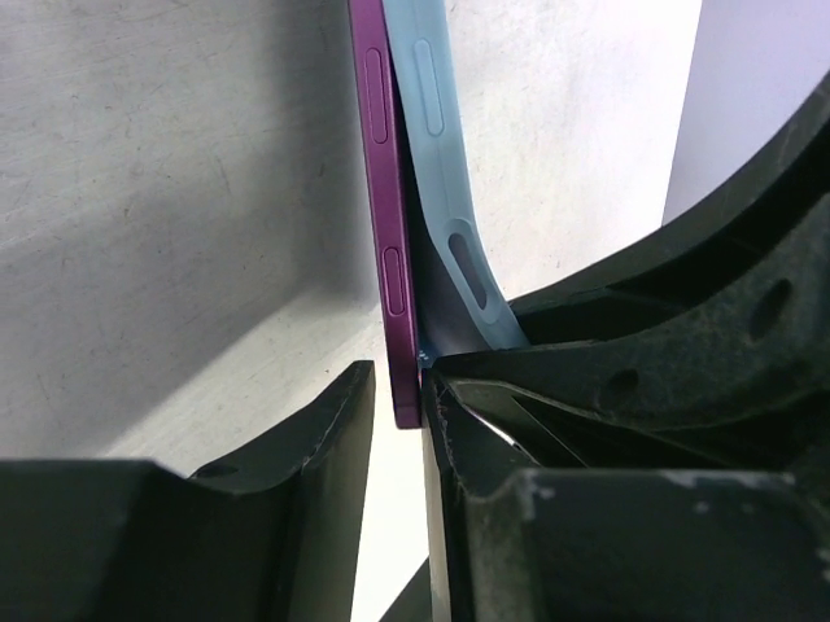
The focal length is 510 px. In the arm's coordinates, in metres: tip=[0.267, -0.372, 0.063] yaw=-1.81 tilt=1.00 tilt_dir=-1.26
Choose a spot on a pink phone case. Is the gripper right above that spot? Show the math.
Pink phone case: at (372, 58)
Going straight down, the gripper lands at: (395, 375)
Offset right in the image ~ 0.006 m (as if seen from straight overhead; perspective puts the point's pixel left of the landing spot)
Offset up in the image ~ 0.084 m
Image right, in the arm's axes = (cos(yaw), sin(yaw)) = (cos(-1.81), sin(-1.81)) = (-0.237, -0.972)
Image up, in the arm's axes = (-sin(yaw), cos(yaw)) = (0.972, -0.237)
Move = offset right * image right + offset up * image up = 0.006 * (-0.237, -0.972) + 0.084 * (0.972, -0.237) = (0.080, -0.026) m
Goal = tip + move = (0.267, -0.372) + (0.080, -0.026) = (0.347, -0.398) m
Length of the move = sqrt(0.080**2 + (-0.026)**2) = 0.084 m
Lined up (within 0.02 m)? 0.084 >= 0.02, so no
